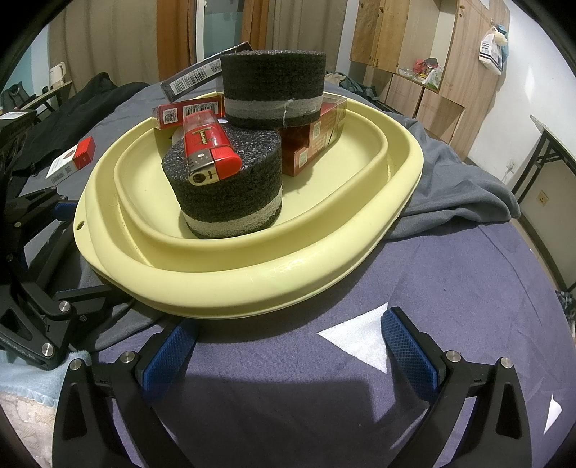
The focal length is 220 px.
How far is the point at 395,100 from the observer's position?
1346 millimetres

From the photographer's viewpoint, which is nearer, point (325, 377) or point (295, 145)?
point (325, 377)

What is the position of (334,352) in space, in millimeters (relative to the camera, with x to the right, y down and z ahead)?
(19, 50, 94)

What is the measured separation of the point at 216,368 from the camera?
8.7 cm

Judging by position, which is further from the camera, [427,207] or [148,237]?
[427,207]

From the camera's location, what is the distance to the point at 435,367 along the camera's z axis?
0.191 ft

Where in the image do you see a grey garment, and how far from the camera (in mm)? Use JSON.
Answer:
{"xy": [449, 190], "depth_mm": 149}

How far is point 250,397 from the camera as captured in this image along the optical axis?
8.0 centimetres

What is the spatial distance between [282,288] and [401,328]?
0.190ft

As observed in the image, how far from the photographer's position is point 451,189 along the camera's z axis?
0.484 feet

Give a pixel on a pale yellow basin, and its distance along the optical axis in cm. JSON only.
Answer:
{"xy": [252, 281], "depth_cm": 6.8}

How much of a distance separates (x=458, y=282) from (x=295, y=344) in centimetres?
11.3

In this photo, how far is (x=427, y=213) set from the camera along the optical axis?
0.452 ft

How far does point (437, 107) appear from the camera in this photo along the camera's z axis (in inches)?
41.74

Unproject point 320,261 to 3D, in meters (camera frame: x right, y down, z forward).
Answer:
(0.009, 0.005, 0.073)

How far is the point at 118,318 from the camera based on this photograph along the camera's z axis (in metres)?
0.09

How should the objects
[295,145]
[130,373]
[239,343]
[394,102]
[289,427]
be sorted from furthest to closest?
[394,102] → [295,145] → [239,343] → [289,427] → [130,373]

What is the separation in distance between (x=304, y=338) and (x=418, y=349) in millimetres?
52

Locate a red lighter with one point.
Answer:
(208, 149)

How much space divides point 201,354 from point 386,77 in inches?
79.65
